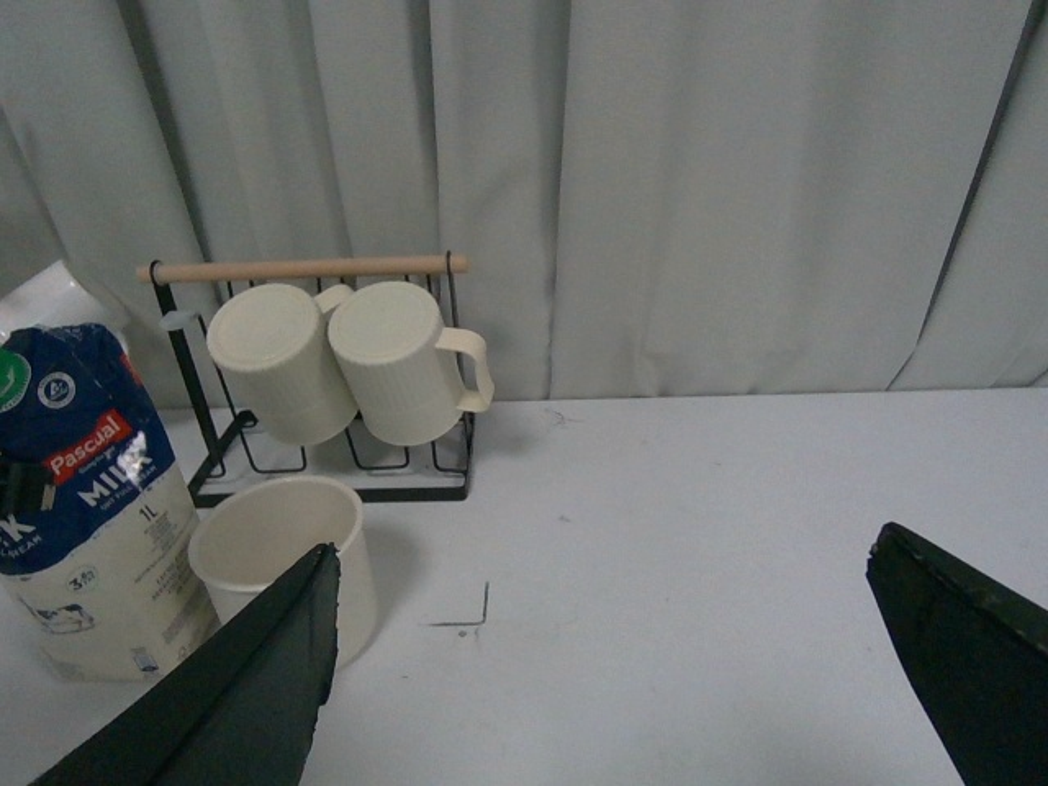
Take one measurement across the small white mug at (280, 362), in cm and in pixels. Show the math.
Physical span ≈ 11.5 cm
Edge pixels: (277, 283), (284, 440)
Span in the image = sqrt((284 - 277)^2 + (440 - 283)^2) = 157 px
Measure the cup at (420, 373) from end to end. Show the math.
Physical span ≈ 11.6 cm
Edge pixels: (380, 284), (446, 430)
Span in the image = sqrt((446 - 380)^2 + (430 - 284)^2) = 160 px
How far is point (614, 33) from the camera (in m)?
0.44
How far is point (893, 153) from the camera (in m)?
0.50
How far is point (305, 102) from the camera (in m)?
0.48
